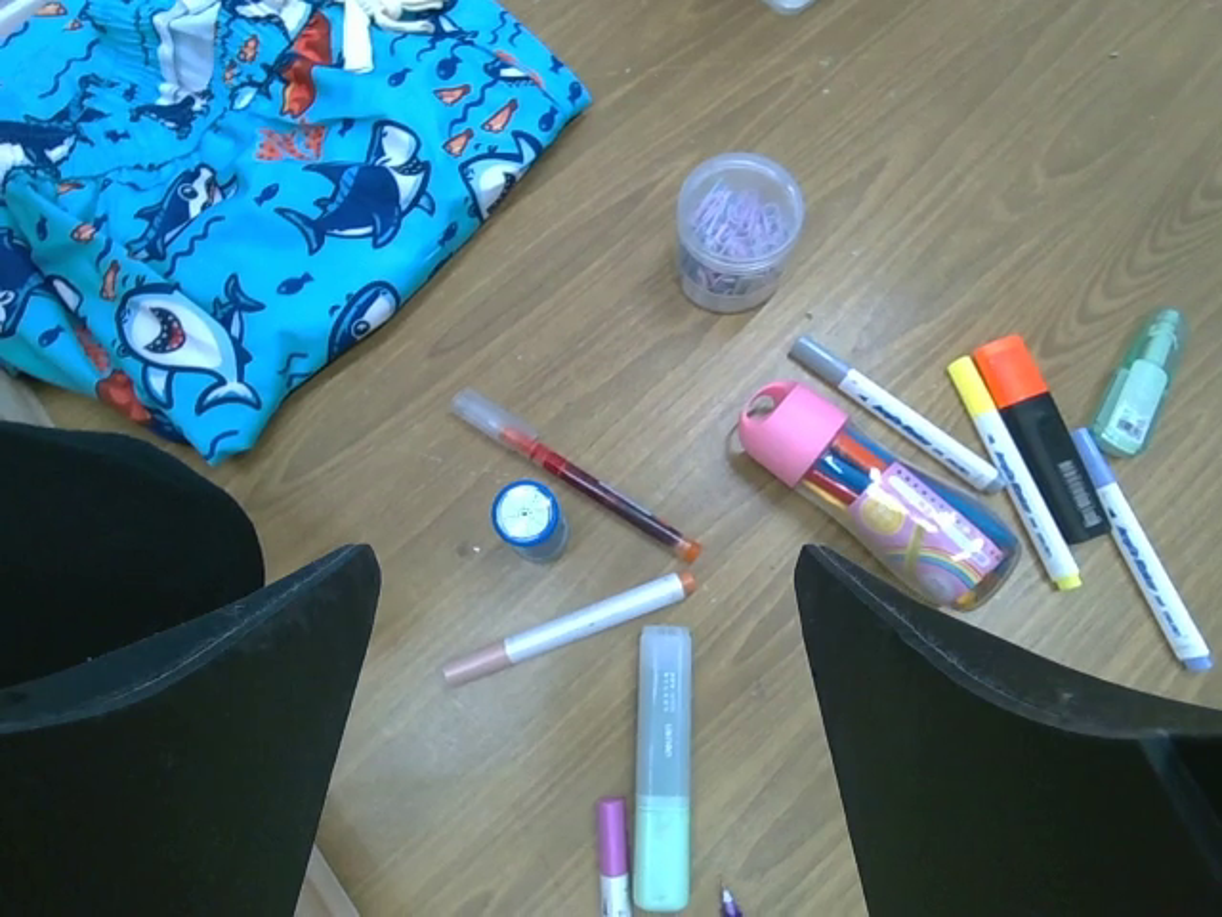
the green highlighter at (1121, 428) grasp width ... 2.6 cm.
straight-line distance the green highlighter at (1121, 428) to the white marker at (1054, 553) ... 7.1 cm.
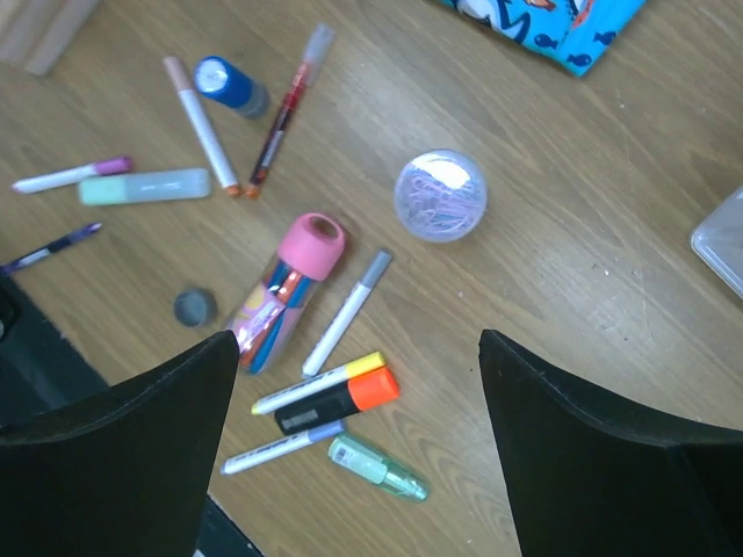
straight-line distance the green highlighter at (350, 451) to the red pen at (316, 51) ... 31.1 cm.
